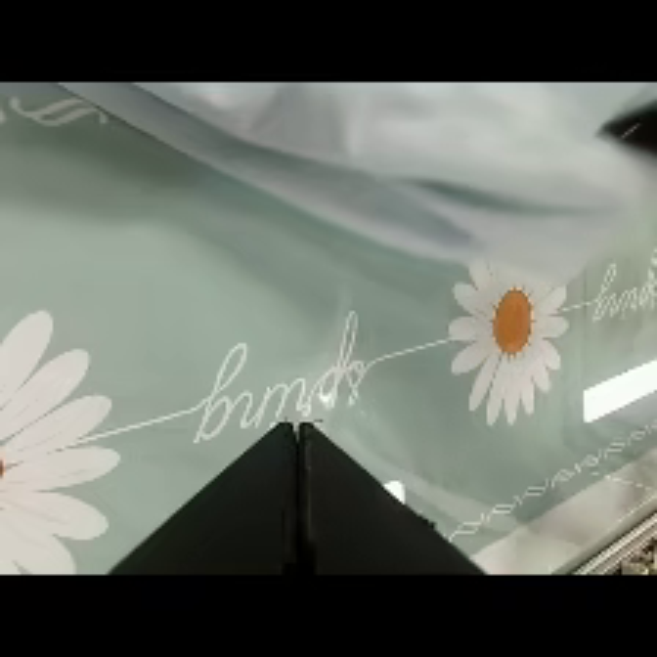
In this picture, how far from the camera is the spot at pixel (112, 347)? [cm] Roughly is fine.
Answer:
26 cm
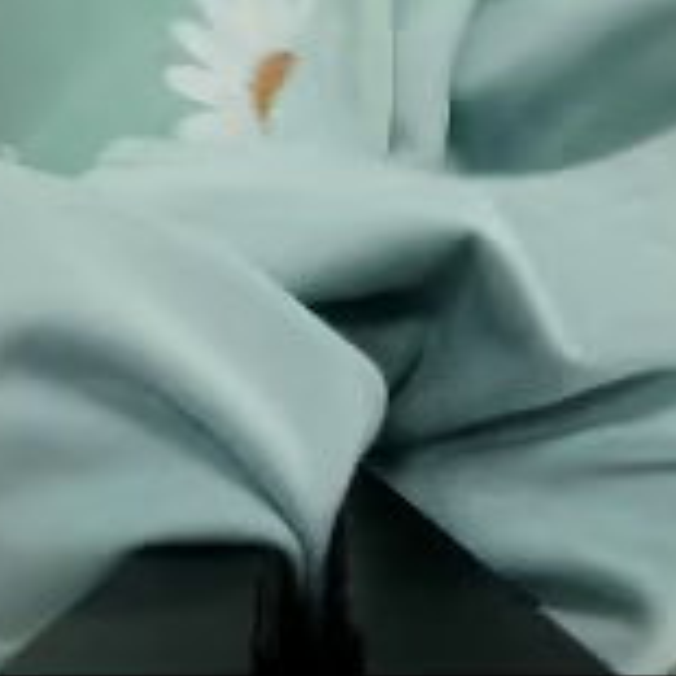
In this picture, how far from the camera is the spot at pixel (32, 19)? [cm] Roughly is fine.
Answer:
38 cm
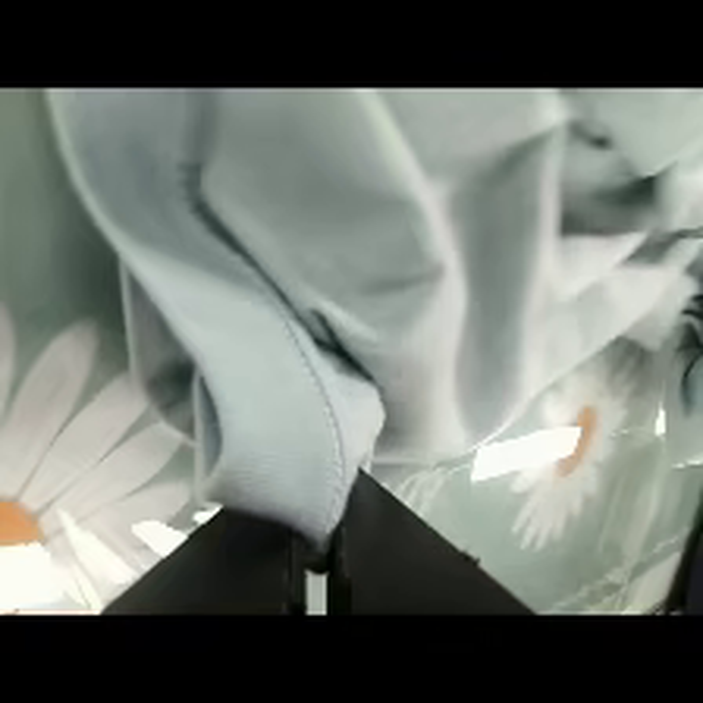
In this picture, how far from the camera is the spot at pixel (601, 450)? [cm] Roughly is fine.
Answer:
43 cm
